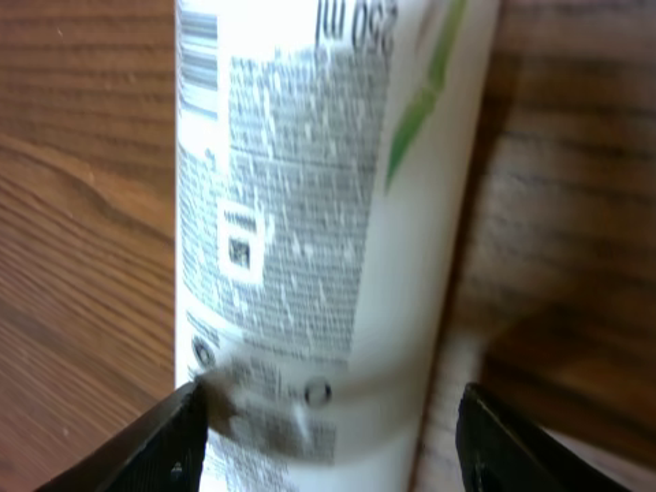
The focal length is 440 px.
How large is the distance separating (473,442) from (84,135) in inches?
5.66

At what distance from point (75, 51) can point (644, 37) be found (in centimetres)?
15.0

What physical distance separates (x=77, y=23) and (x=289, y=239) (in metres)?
0.12

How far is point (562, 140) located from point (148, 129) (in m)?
0.11

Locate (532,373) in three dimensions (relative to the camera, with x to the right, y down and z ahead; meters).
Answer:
(0.044, 0.028, 0.095)

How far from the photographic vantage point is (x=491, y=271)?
9.5cm

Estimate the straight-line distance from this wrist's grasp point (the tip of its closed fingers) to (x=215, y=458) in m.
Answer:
0.03

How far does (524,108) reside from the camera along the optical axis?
0.09 m

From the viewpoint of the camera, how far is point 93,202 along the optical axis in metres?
0.15

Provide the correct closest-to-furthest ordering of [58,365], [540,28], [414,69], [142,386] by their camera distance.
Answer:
[414,69] < [540,28] < [142,386] < [58,365]

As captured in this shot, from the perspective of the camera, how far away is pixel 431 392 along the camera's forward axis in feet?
0.35

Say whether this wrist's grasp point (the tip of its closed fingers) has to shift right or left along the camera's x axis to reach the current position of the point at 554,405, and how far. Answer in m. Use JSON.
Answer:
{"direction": "right", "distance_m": 0.048}

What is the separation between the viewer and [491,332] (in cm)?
9.7

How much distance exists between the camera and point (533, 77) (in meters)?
0.08

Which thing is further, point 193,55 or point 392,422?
point 392,422

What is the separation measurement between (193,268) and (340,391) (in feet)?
0.12

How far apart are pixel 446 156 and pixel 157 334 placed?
0.384 ft

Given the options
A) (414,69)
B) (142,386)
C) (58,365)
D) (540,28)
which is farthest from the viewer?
(58,365)

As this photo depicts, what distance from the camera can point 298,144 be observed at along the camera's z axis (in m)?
0.06

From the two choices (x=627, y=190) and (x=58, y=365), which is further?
(x=58, y=365)

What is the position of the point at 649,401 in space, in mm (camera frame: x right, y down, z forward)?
(63, 30, 86)

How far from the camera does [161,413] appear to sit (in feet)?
0.26

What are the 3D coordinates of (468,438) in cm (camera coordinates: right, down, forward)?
(2.8, 3.8, 8.8)

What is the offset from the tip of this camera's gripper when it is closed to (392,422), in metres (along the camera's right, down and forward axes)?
(0.013, 0.002, -0.005)

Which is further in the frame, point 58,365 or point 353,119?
point 58,365

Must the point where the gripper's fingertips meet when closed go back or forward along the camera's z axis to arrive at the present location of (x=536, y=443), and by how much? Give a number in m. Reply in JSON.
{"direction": "back", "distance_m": 0.029}

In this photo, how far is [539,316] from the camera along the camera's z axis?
0.301 ft
